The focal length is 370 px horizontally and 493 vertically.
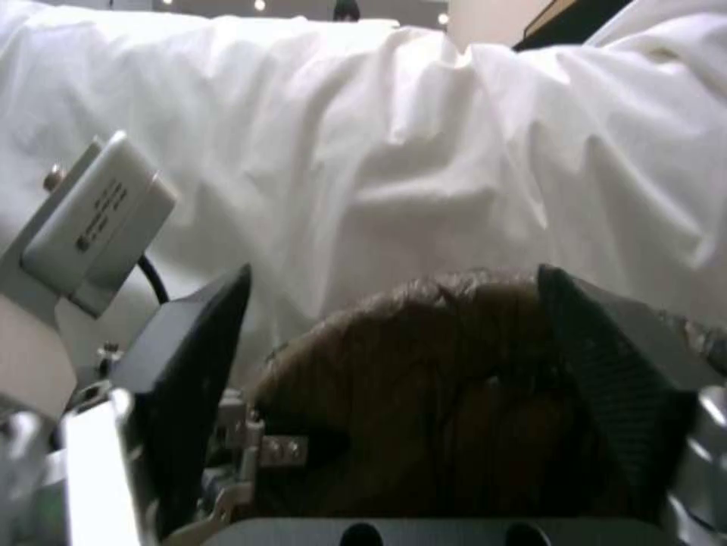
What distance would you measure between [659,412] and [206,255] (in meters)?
0.284

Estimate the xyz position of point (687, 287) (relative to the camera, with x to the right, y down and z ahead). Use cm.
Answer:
(23.2, 0.8, 26.3)

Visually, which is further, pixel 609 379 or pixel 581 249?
pixel 581 249

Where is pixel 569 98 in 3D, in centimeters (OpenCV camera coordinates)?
(15.7, -10.0, 28.2)

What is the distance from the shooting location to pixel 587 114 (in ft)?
0.911

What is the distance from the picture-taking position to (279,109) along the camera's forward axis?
0.291 meters

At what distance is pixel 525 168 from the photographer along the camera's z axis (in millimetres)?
272

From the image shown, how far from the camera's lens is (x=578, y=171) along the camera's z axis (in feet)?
0.889

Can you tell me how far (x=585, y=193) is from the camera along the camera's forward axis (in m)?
0.270

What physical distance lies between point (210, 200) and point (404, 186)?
0.496 ft

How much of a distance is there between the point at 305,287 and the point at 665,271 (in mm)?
261

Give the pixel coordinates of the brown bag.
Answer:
[423, 396]

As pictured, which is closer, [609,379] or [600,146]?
[609,379]

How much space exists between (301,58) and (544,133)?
0.634ft

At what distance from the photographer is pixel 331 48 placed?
0.298 meters

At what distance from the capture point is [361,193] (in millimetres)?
270

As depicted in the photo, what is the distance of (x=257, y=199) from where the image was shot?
28.4cm
